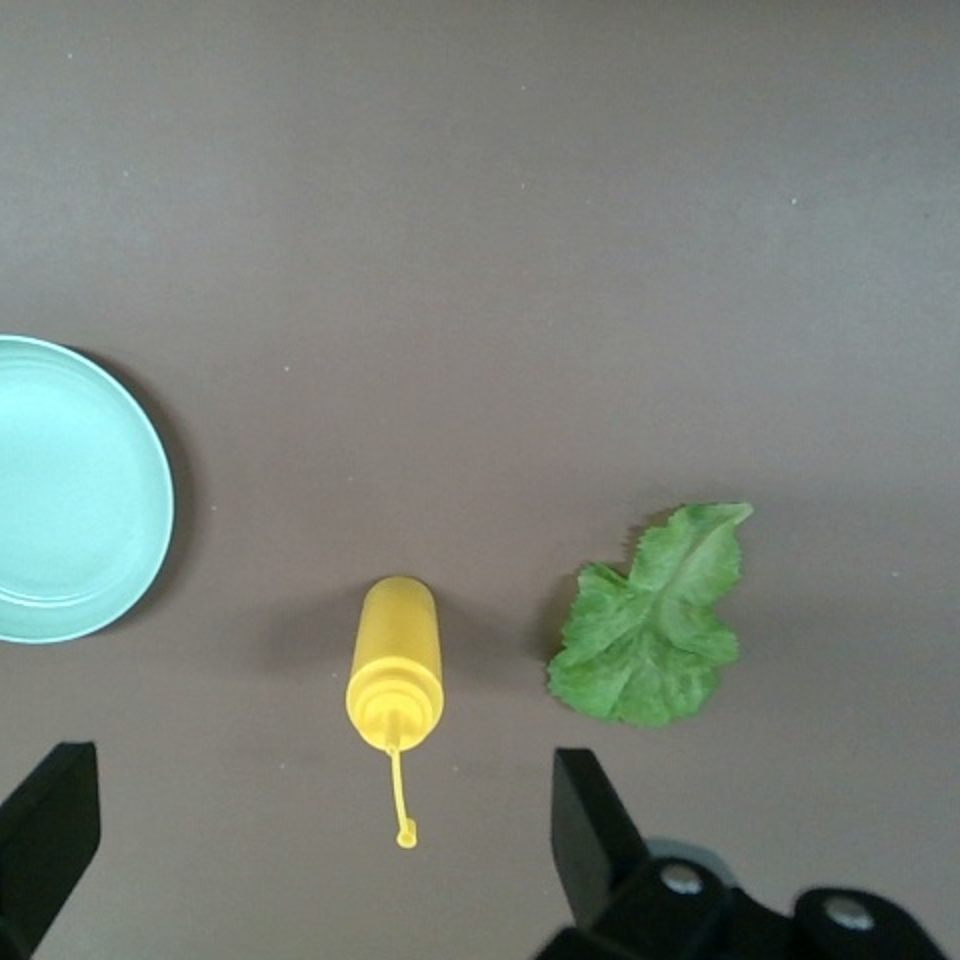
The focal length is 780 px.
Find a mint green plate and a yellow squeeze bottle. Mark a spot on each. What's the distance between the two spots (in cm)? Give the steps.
Mint green plate: pixel (21, 491), depth ≈ 50.2 cm
Yellow squeeze bottle: pixel (399, 689), depth ≈ 33.2 cm
Offset in the image plane ≈ 25.6 cm
Depth offset = 50.2 − 33.2 = 17.0 cm
Straight-line distance = √(offset in the image plane² + depth offset²) = √(25.6² + 17.0²) = 30.7 cm
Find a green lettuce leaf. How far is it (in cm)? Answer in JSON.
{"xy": [647, 641], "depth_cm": 49.8}
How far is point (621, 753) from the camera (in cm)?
52.9
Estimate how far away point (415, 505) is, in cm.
49.7
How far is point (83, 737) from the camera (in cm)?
54.4
